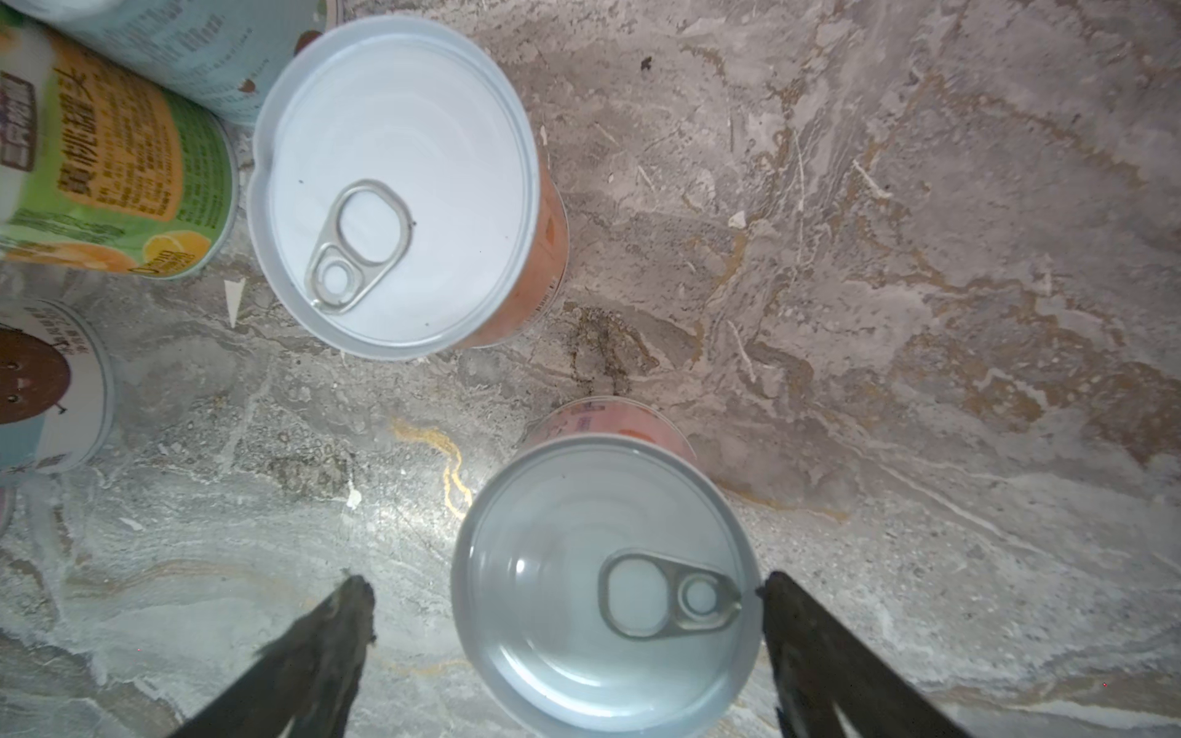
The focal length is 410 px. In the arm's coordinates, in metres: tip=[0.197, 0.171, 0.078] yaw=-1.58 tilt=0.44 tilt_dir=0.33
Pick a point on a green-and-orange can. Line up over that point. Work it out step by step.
Green-and-orange can: at (117, 160)
Spot straight below the gripper: (562, 577)
Gap right in the picture ≈ -0.142 m
Gap up in the picture ≈ 0.109 m
Picture right, in the arm's axes = (cos(yaw), sin(yaw)) = (cos(-1.58), sin(-1.58)) = (-0.009, -1.000)
Picture up, in the arm's axes = (-sin(yaw), cos(yaw)) = (1.000, -0.009)
Move = gap right × picture right + gap up × picture up = -0.142 × (-0.009, -1.000) + 0.109 × (1.000, -0.009) = (0.110, 0.141) m
New position = tip + move = (0.197, 0.171) + (0.110, 0.141) = (0.307, 0.312) m
Distance to move = √(0.110² + 0.141²) = 0.179 m
Lined up before moving (within 0.02 m)? 0.179 ≥ 0.02, so no
